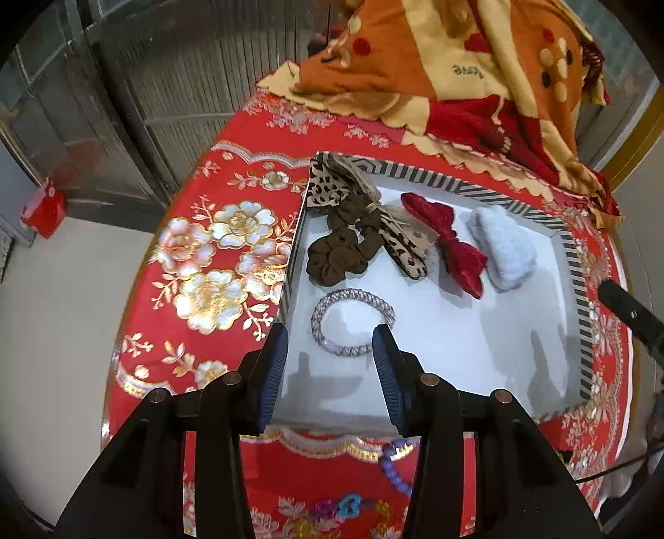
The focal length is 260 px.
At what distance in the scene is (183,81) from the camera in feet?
1.70

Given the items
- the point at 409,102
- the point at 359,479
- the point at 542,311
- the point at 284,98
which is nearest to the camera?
the point at 359,479

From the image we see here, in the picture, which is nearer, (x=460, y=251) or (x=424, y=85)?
(x=460, y=251)

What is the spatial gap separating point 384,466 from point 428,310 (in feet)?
0.44

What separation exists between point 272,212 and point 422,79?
316mm

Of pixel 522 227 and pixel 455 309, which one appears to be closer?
pixel 455 309

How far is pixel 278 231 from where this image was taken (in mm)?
229

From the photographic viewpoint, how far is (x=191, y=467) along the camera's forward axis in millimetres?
141

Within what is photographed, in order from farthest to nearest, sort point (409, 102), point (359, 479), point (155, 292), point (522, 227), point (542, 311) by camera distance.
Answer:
point (409, 102) > point (522, 227) > point (542, 311) > point (155, 292) > point (359, 479)

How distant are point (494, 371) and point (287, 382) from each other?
182mm

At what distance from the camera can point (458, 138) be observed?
0.29m

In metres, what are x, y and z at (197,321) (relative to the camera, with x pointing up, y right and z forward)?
(-0.042, -0.109, 0.191)

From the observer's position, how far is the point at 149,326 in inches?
7.00

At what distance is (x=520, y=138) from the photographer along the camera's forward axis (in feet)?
1.00

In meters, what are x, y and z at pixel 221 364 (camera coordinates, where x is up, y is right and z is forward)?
(-0.074, -0.085, 0.180)

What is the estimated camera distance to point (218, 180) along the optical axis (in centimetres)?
24.3

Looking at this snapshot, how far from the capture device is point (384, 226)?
216 mm

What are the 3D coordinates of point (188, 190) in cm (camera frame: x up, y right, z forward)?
(8.4, -14.5, 22.7)

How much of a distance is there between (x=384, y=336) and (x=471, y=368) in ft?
0.46

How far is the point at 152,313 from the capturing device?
182 mm

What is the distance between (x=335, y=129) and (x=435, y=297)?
0.24m

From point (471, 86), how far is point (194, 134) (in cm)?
86.1

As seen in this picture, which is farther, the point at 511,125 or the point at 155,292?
the point at 511,125
